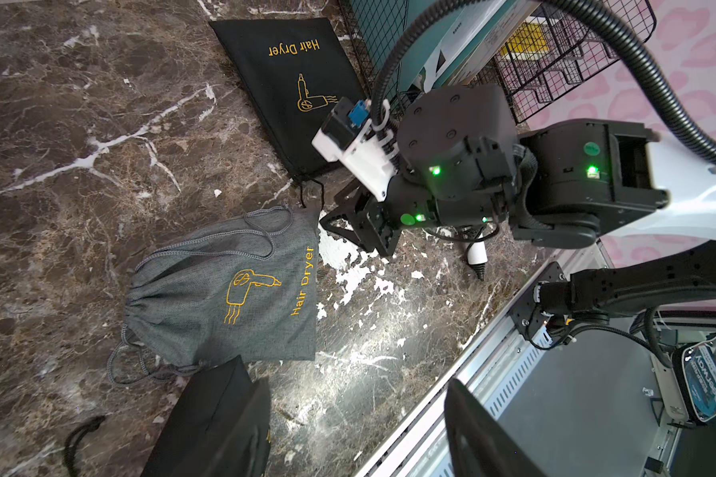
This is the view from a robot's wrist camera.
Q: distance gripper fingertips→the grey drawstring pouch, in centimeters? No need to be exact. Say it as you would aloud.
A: Twenty-four centimetres.
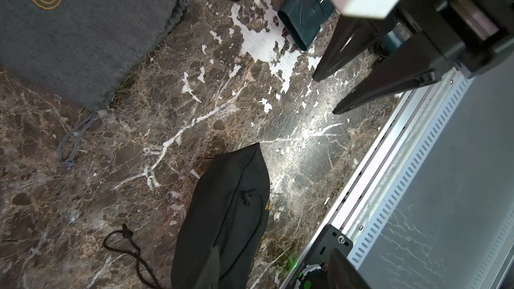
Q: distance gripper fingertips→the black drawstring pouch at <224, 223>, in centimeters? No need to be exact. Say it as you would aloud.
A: Fifteen centimetres.
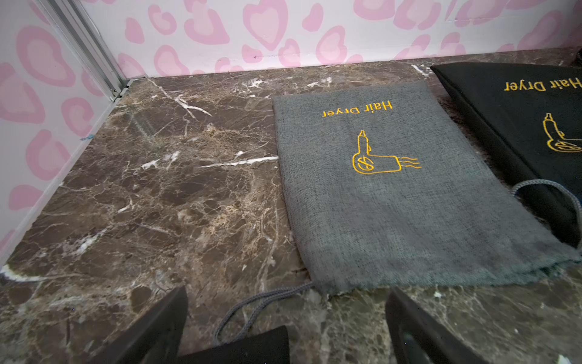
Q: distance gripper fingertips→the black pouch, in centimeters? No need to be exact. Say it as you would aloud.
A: Thirty-four centimetres.
